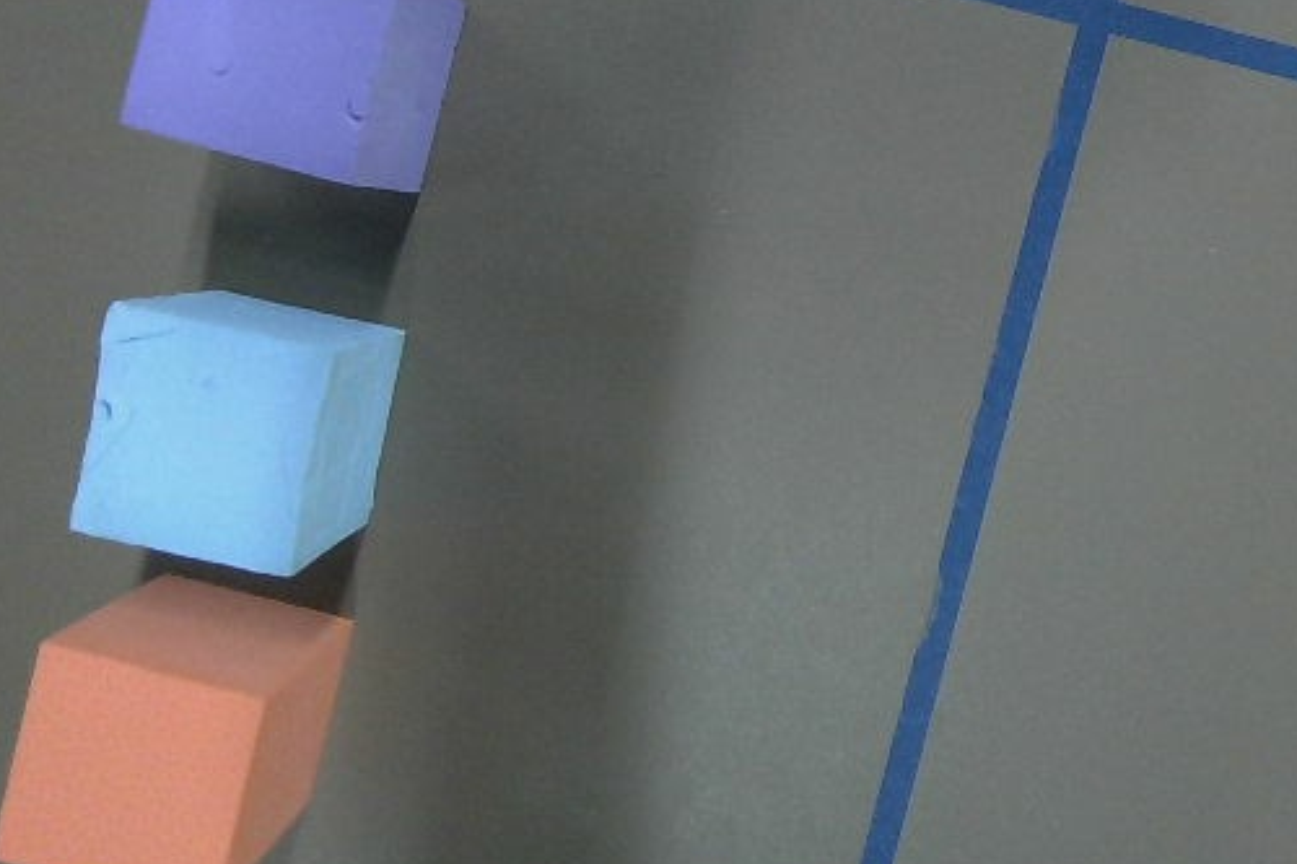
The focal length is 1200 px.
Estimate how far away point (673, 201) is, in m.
0.373
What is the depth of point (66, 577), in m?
0.374
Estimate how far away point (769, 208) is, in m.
0.373
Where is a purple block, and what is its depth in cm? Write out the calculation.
Location: (291, 53)
Endpoints: (149, 12), (446, 88)
Span in the image = sqrt((446 - 149)^2 + (88 - 12)^2) = 307 px
True span ≈ 8.1 cm
Depth = focal length * true span / span in the image = 1200 * 8.1 / 307 = 31.7 cm
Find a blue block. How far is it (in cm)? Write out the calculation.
Location: (239, 406)
Endpoints: (94, 403), (376, 458)
Span in the image = sqrt((376 - 94)^2 + (458 - 403)^2) = 287 px
True span ≈ 7.8 cm
Depth = focal length * true span / span in the image = 1200 * 7.8 / 287 = 32.6 cm
